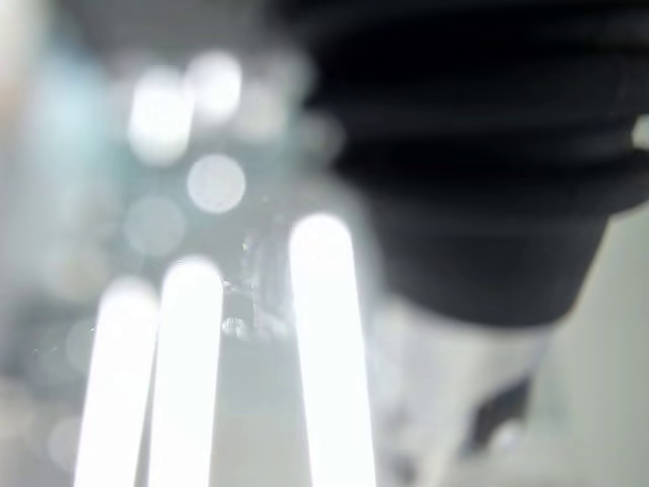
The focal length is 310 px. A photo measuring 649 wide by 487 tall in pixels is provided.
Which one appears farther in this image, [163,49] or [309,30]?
[163,49]

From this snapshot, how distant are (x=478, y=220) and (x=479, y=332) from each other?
34mm

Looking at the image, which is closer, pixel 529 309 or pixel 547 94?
pixel 547 94

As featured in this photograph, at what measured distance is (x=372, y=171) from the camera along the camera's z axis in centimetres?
9.1

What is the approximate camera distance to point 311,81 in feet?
0.378

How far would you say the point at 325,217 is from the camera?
0.107 metres

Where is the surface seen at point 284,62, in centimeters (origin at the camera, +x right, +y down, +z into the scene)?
(-1.9, -7.4, 11.9)

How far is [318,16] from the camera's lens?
104 mm

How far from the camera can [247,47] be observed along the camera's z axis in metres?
0.224

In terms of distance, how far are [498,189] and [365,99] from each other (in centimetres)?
3.8

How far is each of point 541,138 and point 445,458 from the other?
9.6 centimetres

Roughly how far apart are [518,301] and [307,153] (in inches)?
2.68

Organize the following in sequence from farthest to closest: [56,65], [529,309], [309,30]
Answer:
[56,65]
[309,30]
[529,309]

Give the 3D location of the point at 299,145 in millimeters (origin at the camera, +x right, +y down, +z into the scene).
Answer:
(-10, -32, 90)

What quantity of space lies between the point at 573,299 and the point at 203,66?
0.283m

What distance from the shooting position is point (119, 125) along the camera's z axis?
0.893 feet

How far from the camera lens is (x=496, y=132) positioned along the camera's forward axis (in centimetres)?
6.8

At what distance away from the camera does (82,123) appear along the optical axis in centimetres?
26.2

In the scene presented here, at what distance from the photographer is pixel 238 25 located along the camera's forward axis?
0.716 feet

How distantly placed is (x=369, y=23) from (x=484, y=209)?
5.3cm

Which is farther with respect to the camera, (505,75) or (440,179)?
(440,179)

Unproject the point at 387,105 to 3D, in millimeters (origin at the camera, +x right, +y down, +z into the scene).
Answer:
(13, -35, 73)

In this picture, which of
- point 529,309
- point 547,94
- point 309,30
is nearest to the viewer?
point 547,94
